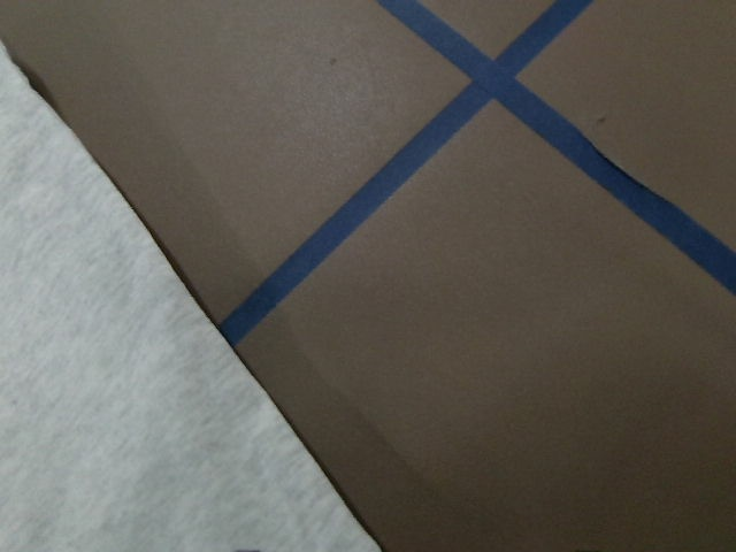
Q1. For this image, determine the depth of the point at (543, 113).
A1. roughly 18.2 cm

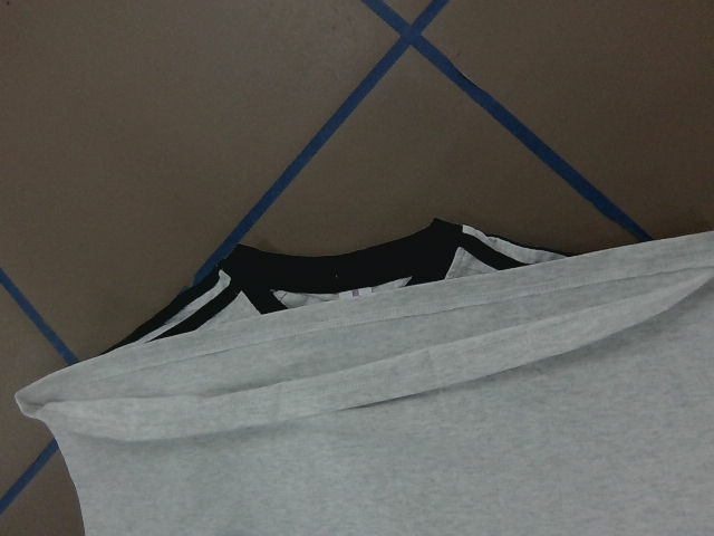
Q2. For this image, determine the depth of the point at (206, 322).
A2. roughly 42.2 cm

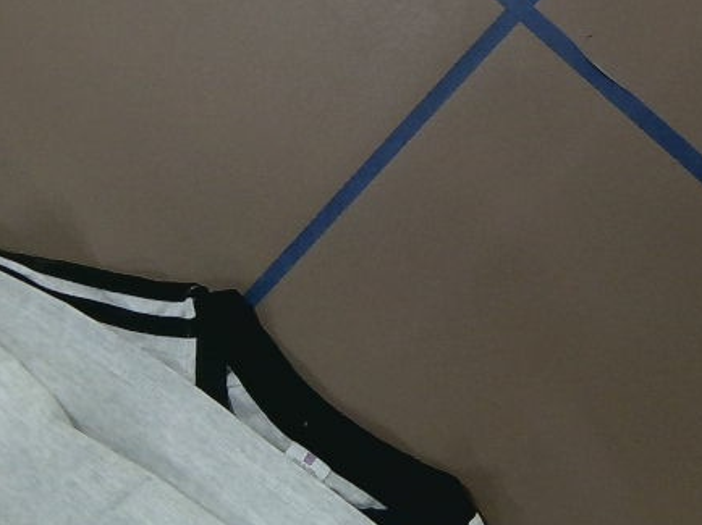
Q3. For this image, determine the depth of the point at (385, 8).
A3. roughly 41.0 cm

